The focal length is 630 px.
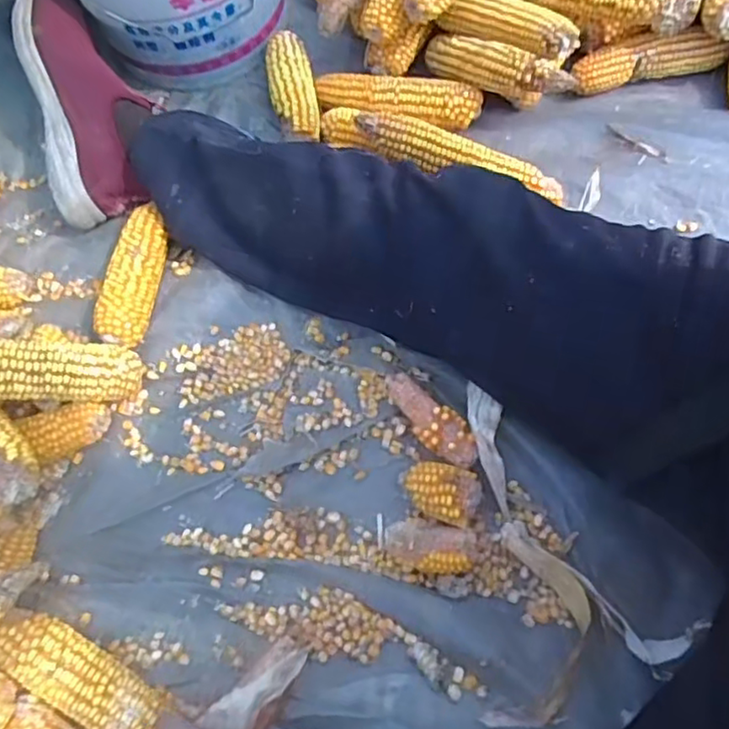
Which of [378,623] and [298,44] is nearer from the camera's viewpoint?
[378,623]

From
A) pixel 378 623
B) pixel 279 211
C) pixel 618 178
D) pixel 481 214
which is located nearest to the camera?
pixel 481 214

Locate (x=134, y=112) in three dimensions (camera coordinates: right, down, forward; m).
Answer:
(-0.235, -0.257, 0.644)

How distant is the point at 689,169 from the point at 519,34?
0.228 meters

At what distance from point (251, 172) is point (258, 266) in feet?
0.293

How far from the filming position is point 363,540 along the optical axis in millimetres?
552

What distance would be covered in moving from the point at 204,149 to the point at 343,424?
29.6 cm

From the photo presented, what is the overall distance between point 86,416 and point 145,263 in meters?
0.157

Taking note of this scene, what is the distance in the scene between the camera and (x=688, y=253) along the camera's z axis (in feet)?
1.543

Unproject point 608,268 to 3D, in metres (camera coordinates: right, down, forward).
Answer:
(0.181, -0.071, 0.462)

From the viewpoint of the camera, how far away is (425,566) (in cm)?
51.8

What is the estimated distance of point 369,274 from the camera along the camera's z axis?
0.540 meters

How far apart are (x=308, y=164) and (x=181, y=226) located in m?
0.153

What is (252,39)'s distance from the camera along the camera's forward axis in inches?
28.39

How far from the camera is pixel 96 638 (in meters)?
0.541

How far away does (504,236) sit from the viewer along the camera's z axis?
47.1 cm

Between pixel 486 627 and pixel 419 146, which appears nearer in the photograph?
pixel 486 627

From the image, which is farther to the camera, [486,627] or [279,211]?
[279,211]

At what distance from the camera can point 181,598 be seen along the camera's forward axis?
551mm

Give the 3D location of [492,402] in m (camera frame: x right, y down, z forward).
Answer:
(0.111, 0.033, 0.544)

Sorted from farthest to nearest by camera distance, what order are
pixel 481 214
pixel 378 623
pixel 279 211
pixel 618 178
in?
pixel 618 178 → pixel 279 211 → pixel 378 623 → pixel 481 214

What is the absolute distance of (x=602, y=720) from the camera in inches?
19.07

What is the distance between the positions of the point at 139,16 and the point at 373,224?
34.8cm
